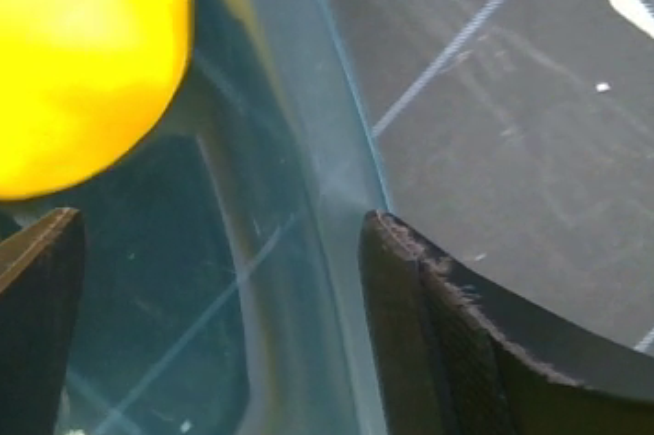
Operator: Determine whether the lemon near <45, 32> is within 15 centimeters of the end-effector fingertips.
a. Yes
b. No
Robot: a
